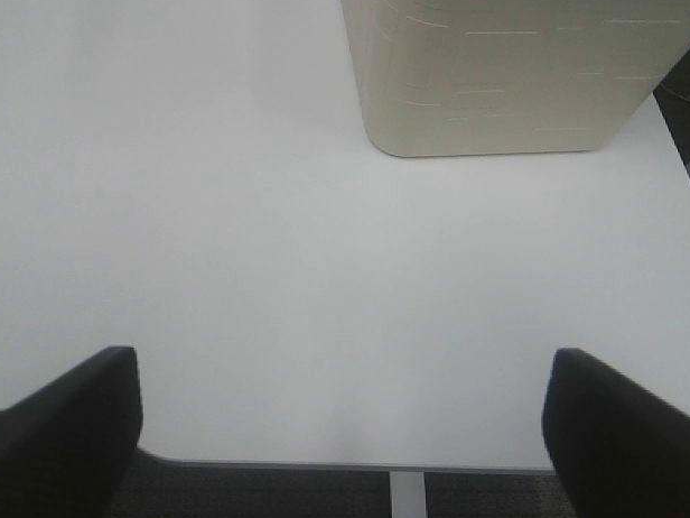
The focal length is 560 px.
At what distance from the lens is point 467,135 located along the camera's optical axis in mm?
432

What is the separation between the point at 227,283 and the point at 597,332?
0.836 ft

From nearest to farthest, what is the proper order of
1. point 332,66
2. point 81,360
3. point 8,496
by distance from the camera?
point 8,496 → point 81,360 → point 332,66

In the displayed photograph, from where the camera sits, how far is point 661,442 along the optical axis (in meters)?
0.084

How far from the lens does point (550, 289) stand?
0.402 meters

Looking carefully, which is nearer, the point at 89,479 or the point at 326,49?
the point at 89,479

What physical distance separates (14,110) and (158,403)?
27.5cm

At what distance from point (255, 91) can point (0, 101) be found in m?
0.202

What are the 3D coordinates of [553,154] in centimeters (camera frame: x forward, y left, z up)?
(46.9, -17.5, 8.8)

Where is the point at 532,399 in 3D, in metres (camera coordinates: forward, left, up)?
(0.360, -0.119, -0.089)

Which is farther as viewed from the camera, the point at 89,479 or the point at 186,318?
the point at 186,318

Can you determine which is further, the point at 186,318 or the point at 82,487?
the point at 186,318

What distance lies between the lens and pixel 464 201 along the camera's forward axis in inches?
17.21

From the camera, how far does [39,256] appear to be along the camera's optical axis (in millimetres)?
382

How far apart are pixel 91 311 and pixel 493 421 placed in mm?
264

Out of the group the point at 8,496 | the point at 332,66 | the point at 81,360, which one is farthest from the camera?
the point at 332,66

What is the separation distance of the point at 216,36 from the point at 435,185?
0.247m

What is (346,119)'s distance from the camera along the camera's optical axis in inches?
18.52

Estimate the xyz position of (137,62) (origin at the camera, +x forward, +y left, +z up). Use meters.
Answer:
(0.484, 0.180, 0.170)

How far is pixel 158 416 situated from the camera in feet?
1.100

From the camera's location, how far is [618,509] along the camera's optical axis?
9.6 cm

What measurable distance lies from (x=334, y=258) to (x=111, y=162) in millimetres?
187

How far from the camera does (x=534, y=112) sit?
417mm
